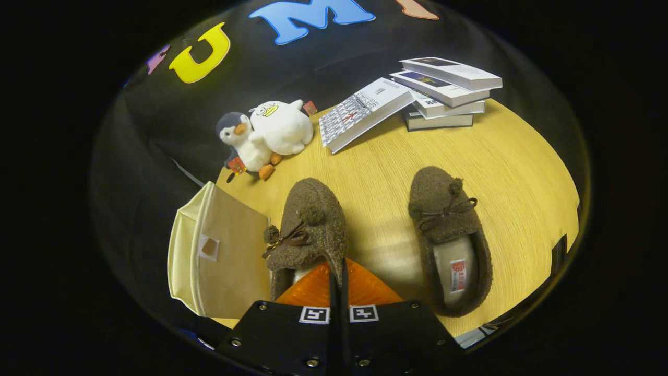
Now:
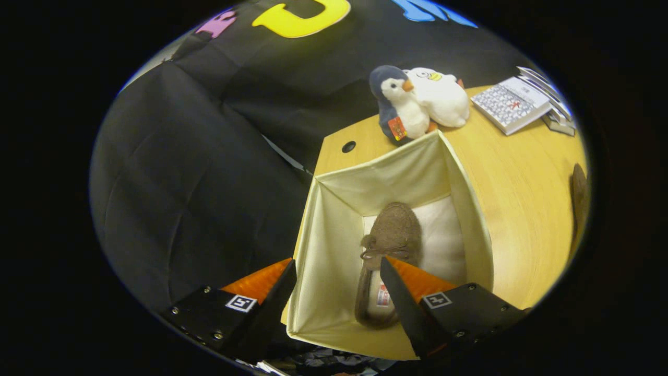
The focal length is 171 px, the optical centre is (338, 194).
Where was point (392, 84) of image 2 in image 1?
[226, 133]
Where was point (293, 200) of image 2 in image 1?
hidden
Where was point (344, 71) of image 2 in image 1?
[225, 110]
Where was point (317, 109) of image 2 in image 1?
[211, 143]
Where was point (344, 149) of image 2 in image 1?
[225, 178]
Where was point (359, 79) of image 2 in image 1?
hidden
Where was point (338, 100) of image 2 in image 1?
hidden
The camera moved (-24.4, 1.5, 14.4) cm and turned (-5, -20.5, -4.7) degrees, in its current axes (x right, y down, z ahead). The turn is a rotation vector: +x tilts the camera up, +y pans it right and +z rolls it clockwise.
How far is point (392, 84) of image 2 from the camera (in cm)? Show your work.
In image 1: (226, 133)
Lens distortion: too large to triangulate
Depth by eye: about 26.3 cm
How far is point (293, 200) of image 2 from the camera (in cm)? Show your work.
In image 1: hidden, so can't triangulate
Depth by eye: about 84.3 cm
